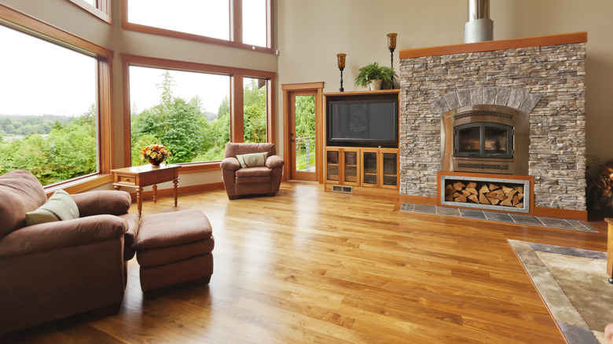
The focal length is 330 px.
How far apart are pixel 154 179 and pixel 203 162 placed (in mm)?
1778

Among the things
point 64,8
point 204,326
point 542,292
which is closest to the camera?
point 204,326

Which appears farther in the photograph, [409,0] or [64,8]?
[409,0]

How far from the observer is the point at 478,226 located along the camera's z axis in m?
3.81

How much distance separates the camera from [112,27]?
4.89m

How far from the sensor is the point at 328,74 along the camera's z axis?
6.45 meters

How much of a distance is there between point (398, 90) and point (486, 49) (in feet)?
4.45

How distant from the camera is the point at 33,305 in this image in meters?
1.77

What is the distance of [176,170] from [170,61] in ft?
6.63

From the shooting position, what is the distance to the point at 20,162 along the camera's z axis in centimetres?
346

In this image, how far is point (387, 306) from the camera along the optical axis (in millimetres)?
2092

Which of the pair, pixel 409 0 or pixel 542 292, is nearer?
pixel 542 292

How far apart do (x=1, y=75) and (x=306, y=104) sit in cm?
475

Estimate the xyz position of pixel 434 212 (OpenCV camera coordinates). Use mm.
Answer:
(1725, 547, 4418)

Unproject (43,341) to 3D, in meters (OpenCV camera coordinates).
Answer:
(-1.41, 0.91, 1.75)

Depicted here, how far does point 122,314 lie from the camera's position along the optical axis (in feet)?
6.64

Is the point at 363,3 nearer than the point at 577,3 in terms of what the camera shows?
No

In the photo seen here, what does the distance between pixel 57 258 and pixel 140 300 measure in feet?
1.98

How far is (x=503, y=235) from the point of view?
3.49m

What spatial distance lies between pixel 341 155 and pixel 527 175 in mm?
2763

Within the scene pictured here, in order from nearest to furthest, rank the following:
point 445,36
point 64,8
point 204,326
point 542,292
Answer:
1. point 204,326
2. point 542,292
3. point 64,8
4. point 445,36

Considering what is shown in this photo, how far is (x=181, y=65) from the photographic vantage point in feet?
18.7

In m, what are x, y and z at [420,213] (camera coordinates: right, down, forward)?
(1.54, 0.55, 4.39)
